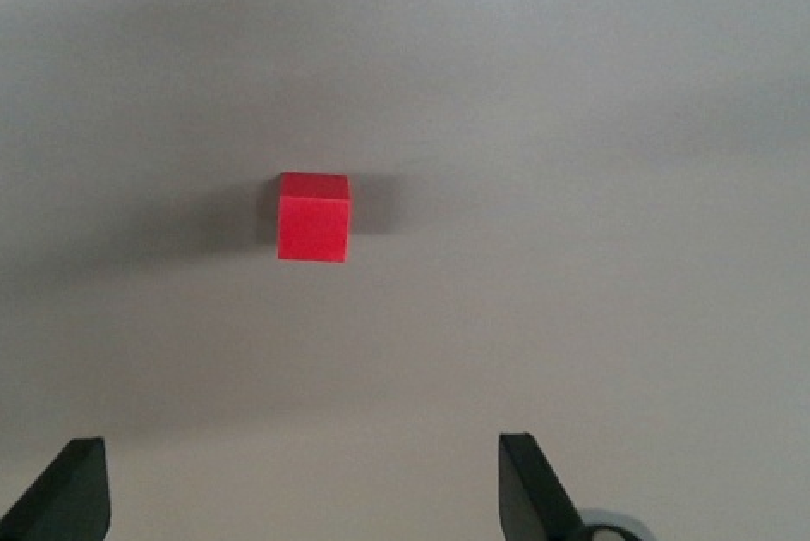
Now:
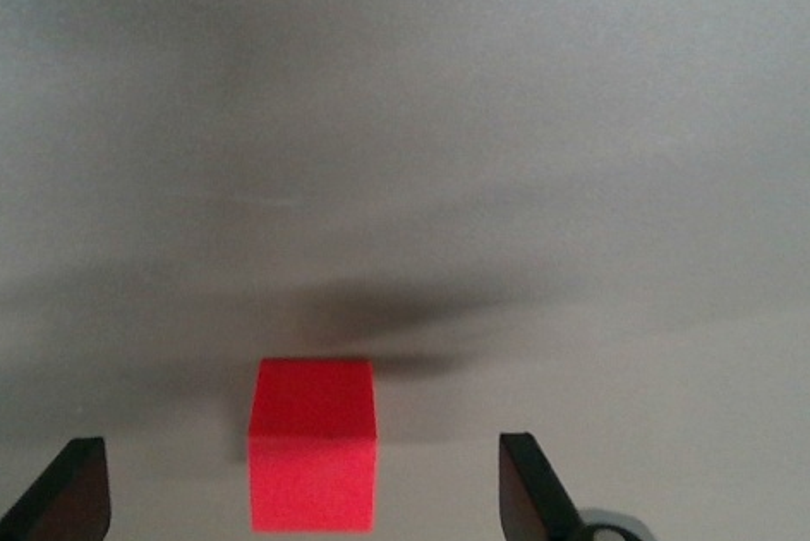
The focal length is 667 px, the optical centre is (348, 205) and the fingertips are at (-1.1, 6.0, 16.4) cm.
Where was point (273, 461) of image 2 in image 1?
[291, 211]
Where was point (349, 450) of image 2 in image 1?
[335, 206]
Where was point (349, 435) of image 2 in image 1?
[335, 198]
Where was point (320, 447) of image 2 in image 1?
[318, 204]
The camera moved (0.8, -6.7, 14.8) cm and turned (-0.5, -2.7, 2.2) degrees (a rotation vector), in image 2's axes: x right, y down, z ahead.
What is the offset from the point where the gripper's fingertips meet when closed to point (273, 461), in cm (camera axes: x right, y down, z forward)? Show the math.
In image 1: (291, 211)
Lens distortion: small
Corrected for the turn = (291, 211) rotated by (0.5, 2.7, -2.2) degrees = (323, 207)
Parallax in y = 207 − 461 = -254 px
Pixels from centre = 207 − 205 = 2 px
Depth = (focal length × move down − pixels from centre × move ahead) ÷ parallax = (667 × (-6.7) − 2 × 14.8) ÷ (-254) = (-4468.9 − 29.6) ÷ (-254) = -4498.5 ÷ (-254) = 17.7 cm
Right of the camera = (x − centre x) × depth ÷ focal length = (273 − 348) × 17.7 ÷ 667 = -2.0 cm
Down from the camera = (y − centre y) × depth ÷ focal length = (461 − 205) × 17.7 ÷ 667 = 6.8 cm
Offset = (right, down, depth) − fingertips = (-2.0, 6.8, 17.7) − (-1.1, 6.0, 16.4) = (-0.9, 0.8, 1.3) cm
Between the fingers? maybe
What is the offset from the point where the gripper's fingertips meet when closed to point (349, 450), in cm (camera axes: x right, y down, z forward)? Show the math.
In image 1: (335, 206)
Lens distortion: small
Corrected for the turn = (335, 206) rotated by (0.5, 2.7, -2.2) degrees = (366, 200)
Parallax in y = 200 − 450 = -250 px
Pixels from centre = 200 − 205 = -5 px
Depth = (focal length × move down − pixels from centre × move ahead) ÷ parallax = (667 × (-6.7) − (-5) × 14.8) ÷ (-250) = (-4468.9 − (-74)) ÷ (-250) = -4394.9 ÷ (-250) = 17.6 cm
Right of the camera = (x − centre x) × depth ÷ focal length = (349 − 348) × 17.6 ÷ 667 = 0.0 cm
Down from the camera = (y − centre y) × depth ÷ focal length = (450 − 205) × 17.6 ÷ 667 = 6.5 cm
Offset = (right, down, depth) − fingertips = (0.0, 6.5, 17.6) − (-1.1, 6.0, 16.4) = (1.1, 0.5, 1.2) cm
Between the fingers? maybe
